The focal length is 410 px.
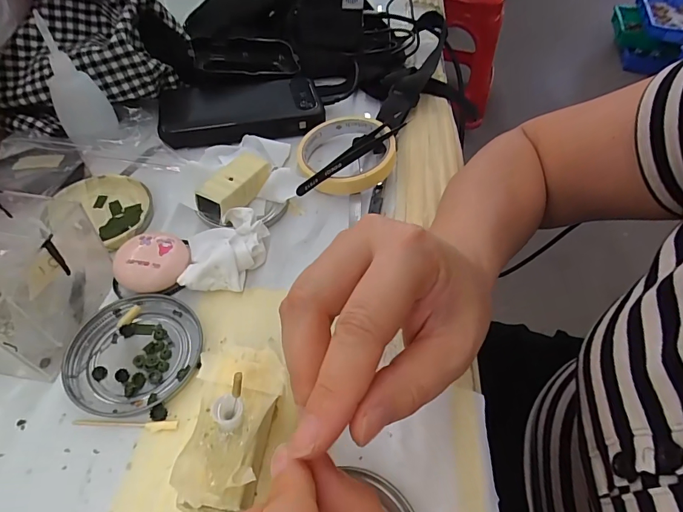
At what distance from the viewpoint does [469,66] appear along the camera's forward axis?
1694mm

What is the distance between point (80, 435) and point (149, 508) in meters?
0.060

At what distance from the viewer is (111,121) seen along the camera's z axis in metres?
0.380

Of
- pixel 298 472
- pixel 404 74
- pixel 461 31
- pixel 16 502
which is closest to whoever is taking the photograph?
pixel 298 472

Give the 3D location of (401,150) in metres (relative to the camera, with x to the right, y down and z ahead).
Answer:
(0.058, -0.101, 0.393)

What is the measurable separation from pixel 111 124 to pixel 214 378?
285 millimetres

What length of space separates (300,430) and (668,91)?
0.918ft

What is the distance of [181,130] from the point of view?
375mm

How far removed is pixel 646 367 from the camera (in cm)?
21.5

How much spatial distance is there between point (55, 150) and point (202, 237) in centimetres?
18.2

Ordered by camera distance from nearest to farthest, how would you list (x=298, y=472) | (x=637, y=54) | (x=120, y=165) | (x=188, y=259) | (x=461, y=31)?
(x=298, y=472)
(x=188, y=259)
(x=120, y=165)
(x=461, y=31)
(x=637, y=54)

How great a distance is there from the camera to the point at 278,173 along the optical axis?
343mm

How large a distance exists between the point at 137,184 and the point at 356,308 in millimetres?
283

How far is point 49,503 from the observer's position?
8.28 inches

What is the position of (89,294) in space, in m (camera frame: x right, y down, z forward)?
(-0.174, 0.027, 0.283)

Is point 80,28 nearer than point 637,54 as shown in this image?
Yes

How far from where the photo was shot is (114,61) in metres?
0.360

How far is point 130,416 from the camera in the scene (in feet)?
0.778

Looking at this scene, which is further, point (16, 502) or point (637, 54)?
point (637, 54)

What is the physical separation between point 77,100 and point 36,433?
27.0 cm

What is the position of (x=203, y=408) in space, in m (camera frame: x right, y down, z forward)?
(-0.071, 0.079, 0.212)

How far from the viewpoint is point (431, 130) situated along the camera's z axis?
41.8 cm

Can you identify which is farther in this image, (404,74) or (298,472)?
(404,74)
